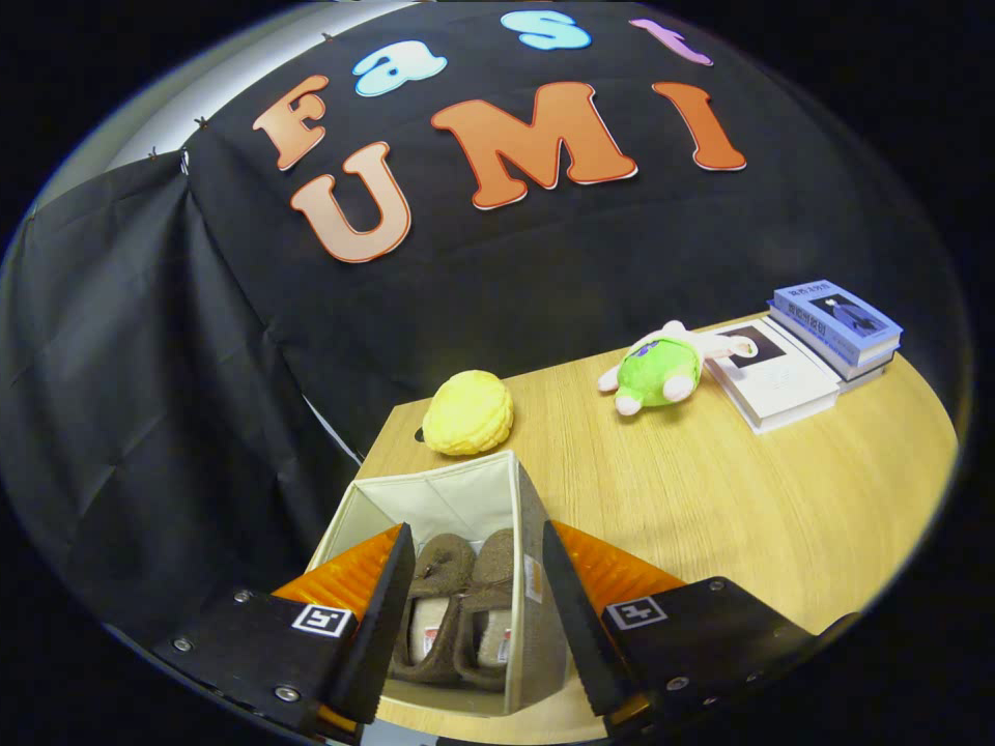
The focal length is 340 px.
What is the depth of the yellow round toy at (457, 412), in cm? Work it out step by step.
True size ≈ 13.3 cm
Endpoints: (426, 412), (512, 412)
Size in the image = 512 - 426 = 86 px
Depth = focal length * true size / size in the image = 340 * 13.3 / 86 = 52.6 cm
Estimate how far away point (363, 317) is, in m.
0.785
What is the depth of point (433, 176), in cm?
55.9
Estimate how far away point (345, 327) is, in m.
0.812
